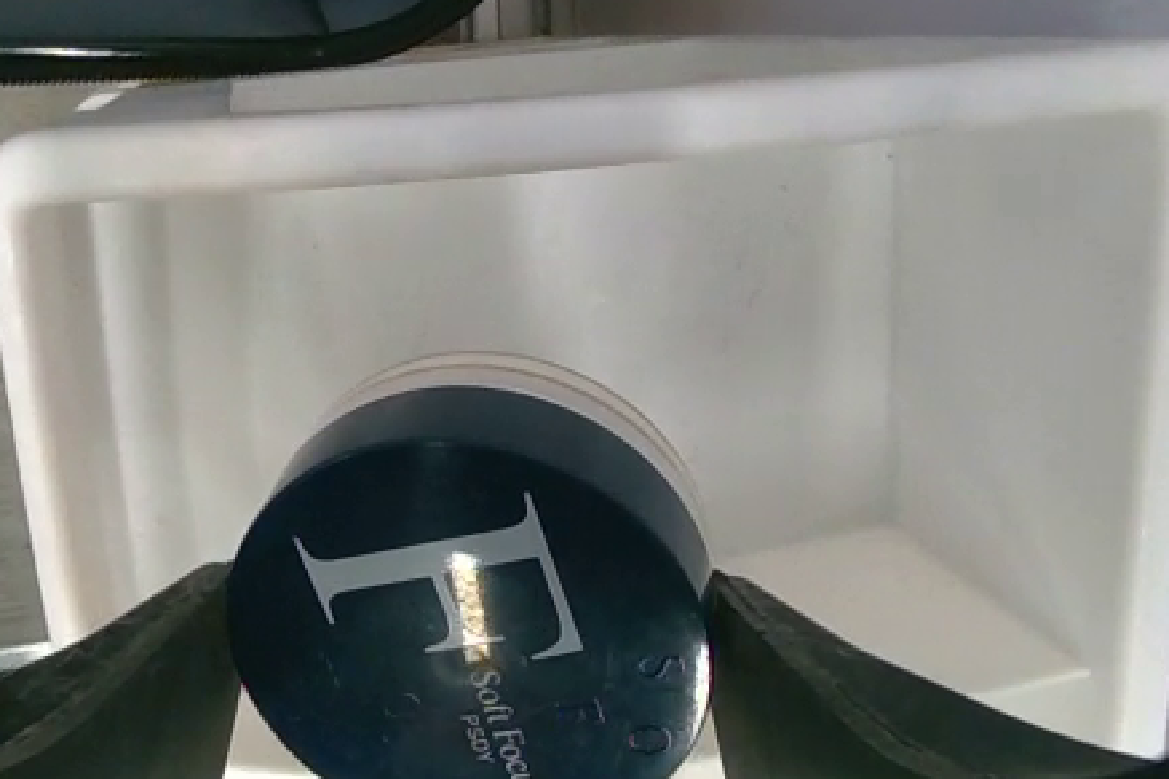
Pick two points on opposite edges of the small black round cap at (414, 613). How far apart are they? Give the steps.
Actual size ≈ 5.7 cm
Opposite edges: (231, 613), (702, 613)
Size in the image = 702 - 231 = 471 px
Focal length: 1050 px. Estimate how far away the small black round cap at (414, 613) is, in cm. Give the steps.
Distance from the camera = focal length × actual size / size in the image = 1050 × 5.7 / 471 = 12.7 cm
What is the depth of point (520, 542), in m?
0.123
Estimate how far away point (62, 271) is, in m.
0.160
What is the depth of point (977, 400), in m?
0.200
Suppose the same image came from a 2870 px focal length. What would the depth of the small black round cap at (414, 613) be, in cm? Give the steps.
Distance from the camera = focal length × actual size / size in the image = 2870 × 5.7 / 471 = 34.7 cm
